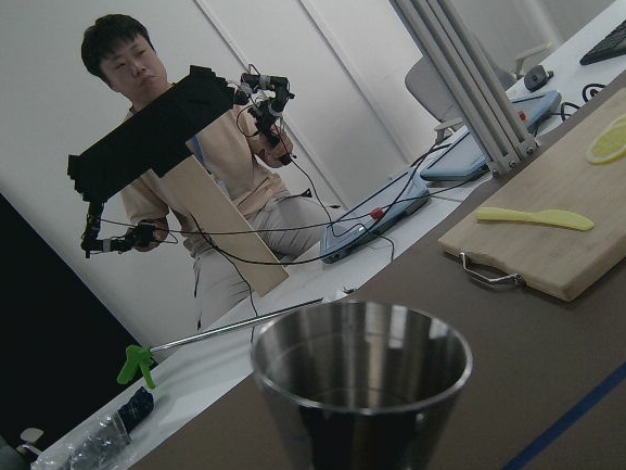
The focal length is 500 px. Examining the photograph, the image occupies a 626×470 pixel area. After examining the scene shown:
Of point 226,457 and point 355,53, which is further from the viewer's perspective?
point 355,53

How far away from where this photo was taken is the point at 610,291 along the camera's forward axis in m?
0.406

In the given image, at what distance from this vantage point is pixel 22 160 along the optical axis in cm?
231.2

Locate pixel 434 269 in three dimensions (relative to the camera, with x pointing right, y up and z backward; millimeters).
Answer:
(150, -43, -621)

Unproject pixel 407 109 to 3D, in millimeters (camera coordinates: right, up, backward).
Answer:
(512, 683, -2744)

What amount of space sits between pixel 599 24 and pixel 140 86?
1.416 meters

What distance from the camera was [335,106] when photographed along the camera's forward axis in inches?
104.54

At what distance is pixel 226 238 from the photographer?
4.154ft

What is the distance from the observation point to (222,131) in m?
1.719

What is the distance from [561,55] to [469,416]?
4.423ft

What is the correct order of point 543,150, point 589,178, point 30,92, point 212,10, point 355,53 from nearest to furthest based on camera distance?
point 589,178 < point 543,150 < point 30,92 < point 212,10 < point 355,53

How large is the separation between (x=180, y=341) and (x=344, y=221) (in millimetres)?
491

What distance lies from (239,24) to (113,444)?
6.900ft

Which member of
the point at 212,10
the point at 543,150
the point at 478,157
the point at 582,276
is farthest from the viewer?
the point at 212,10

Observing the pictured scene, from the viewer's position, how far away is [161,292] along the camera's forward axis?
8.230 ft

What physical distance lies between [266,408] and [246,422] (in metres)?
0.029

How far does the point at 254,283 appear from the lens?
4.234ft

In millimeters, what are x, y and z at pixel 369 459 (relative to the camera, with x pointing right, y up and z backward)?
(22, -88, -196)

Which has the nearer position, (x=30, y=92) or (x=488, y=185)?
(x=488, y=185)

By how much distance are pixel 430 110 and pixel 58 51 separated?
1.710 m

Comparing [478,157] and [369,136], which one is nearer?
[478,157]

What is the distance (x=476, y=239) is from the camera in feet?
1.903

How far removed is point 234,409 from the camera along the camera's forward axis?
0.641 metres
